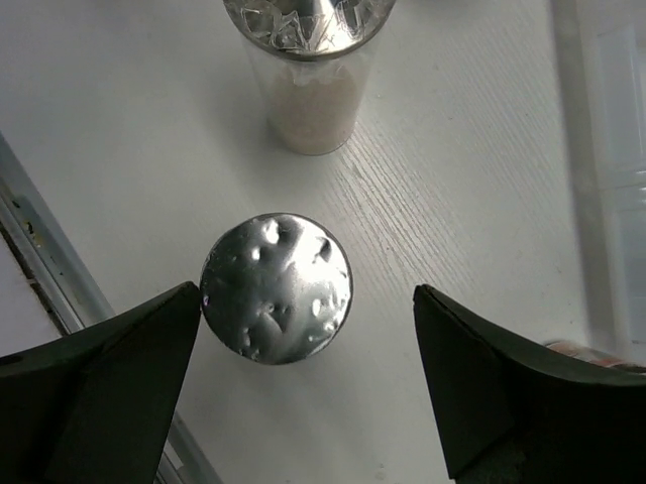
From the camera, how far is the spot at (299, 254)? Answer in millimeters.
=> Approximately 145 mm.
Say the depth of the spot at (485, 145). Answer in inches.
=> Depth: 11.7 in.
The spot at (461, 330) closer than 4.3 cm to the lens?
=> No
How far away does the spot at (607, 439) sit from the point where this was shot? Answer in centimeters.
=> Around 5.3 cm.
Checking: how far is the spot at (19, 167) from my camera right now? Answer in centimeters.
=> 29.1 cm from the camera.
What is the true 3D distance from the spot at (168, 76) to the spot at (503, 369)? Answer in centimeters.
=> Just about 30.7 cm.
